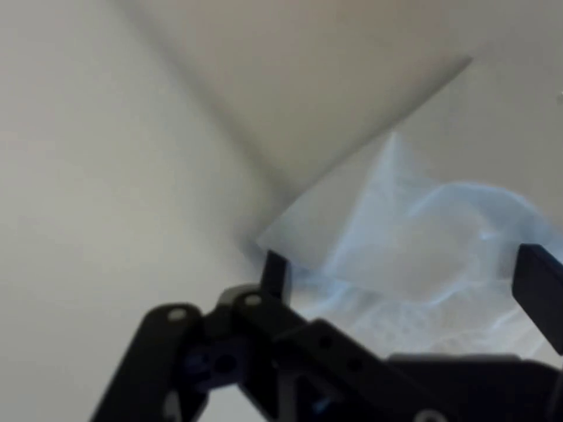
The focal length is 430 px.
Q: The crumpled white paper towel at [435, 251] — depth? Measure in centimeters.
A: 16.8 cm
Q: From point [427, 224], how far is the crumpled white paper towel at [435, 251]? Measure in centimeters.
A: 1.2 cm
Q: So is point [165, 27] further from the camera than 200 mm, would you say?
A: no
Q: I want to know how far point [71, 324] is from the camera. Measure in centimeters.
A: 16.7 cm
